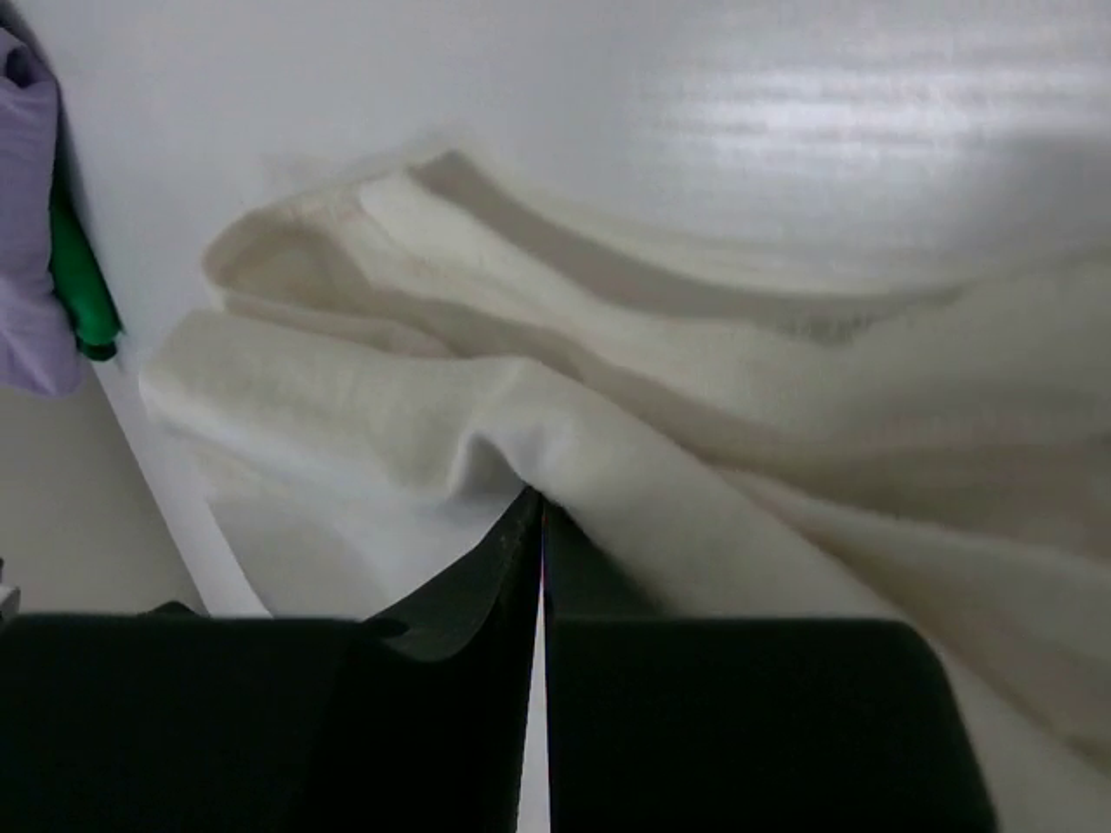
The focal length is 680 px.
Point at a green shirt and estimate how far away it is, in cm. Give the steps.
Position in the image: (73, 276)
Edge pixels: (54, 281), (96, 263)
Span in pixels = sqrt((96 - 54)**2 + (281 - 263)**2) = 46 px
Real span ~ 2.7 cm
Distance from the camera = focal length * real span / span in pixels = 680 * 2.7 / 46 = 39.9 cm
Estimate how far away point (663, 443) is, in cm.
12.4
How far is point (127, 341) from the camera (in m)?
0.427
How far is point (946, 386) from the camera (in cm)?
9.5
